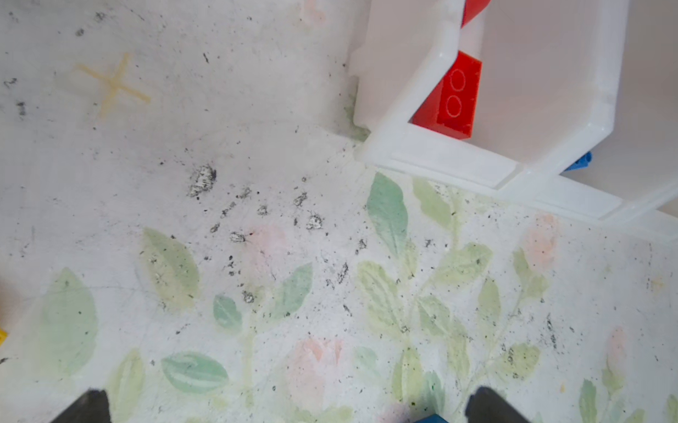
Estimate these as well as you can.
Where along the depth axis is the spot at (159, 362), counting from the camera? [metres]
0.178 metres.
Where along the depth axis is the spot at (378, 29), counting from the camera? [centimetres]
Approximately 21.6 centimetres.
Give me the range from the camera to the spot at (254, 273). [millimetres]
The camera is 202 millimetres from the spot at (254, 273).
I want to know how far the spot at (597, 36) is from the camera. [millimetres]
220 millimetres.
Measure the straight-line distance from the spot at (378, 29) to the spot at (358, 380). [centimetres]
Straight line: 20.2 centimetres.
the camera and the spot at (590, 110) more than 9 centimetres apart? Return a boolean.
true
